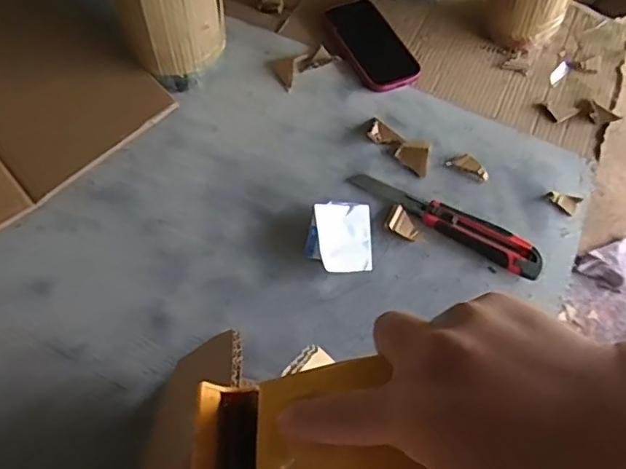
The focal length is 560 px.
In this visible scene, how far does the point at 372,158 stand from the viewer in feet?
2.199

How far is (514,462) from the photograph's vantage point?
0.585ft

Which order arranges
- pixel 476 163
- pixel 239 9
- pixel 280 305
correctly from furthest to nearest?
pixel 239 9, pixel 476 163, pixel 280 305

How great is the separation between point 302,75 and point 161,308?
0.347 metres

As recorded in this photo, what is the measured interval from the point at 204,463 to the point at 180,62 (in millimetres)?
509

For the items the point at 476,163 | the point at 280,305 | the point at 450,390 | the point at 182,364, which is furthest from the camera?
the point at 476,163

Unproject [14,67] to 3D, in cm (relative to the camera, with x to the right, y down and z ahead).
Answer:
(-37.2, -20.9, 70.2)

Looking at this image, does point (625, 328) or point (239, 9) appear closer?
point (239, 9)

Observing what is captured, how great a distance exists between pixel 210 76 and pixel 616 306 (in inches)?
46.74

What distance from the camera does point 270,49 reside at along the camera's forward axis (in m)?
0.742

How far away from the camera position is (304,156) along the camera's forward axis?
67.1cm

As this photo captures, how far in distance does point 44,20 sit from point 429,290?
1.954 feet

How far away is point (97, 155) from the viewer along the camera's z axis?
656mm

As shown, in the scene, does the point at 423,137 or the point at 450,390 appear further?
the point at 423,137

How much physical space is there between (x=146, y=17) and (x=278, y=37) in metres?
0.200

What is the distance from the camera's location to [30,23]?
72.8cm

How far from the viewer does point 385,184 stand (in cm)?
65.3

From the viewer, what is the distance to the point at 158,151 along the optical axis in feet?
2.184

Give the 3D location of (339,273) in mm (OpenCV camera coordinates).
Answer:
(29, 41, 595)

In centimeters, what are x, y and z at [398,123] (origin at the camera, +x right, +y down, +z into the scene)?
(10.6, -13.8, 69.8)

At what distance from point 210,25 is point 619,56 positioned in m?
0.537

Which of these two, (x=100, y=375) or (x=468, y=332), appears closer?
(x=468, y=332)

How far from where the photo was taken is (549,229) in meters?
0.635
